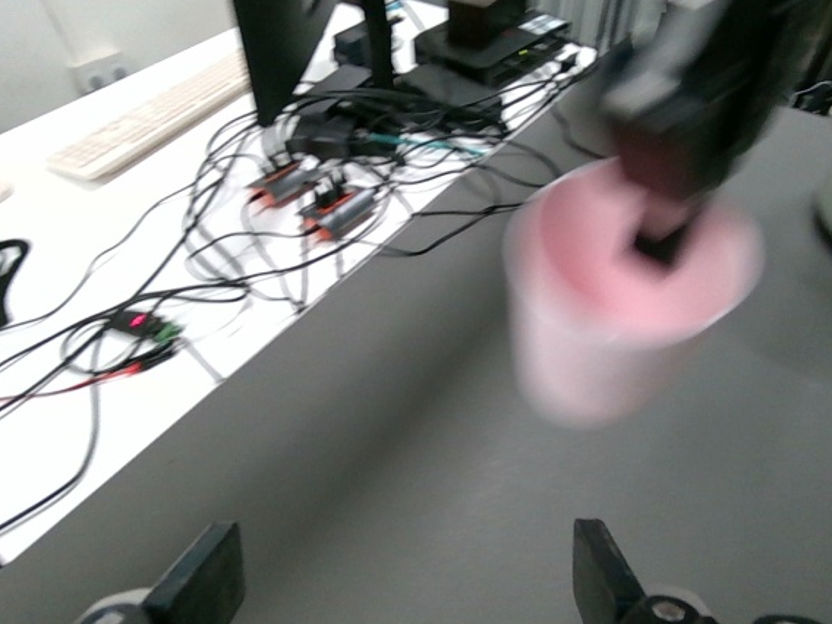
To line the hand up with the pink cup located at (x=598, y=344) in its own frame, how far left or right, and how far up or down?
9.6cm right, 4.8cm up
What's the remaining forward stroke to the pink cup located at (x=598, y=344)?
Approximately 15.9cm
